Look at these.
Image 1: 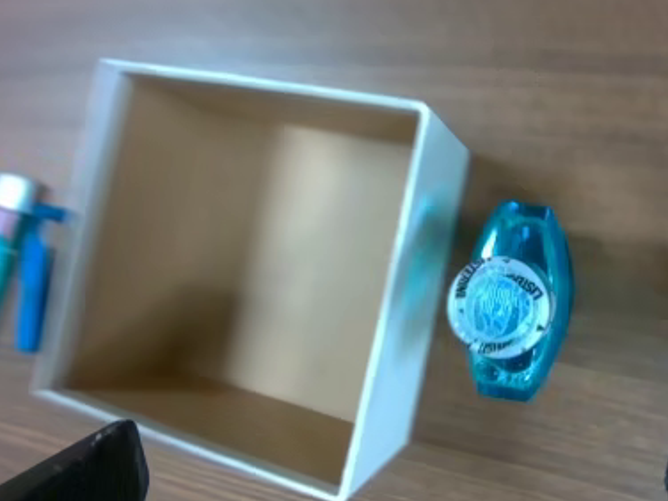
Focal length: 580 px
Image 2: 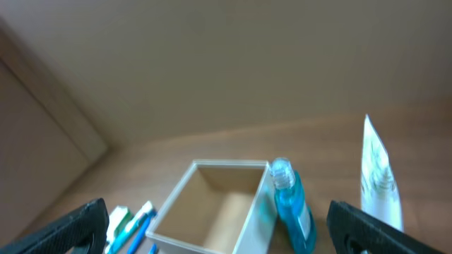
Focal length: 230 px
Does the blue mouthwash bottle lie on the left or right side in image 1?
Right.
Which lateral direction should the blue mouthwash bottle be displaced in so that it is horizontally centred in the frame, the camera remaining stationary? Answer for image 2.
Left.
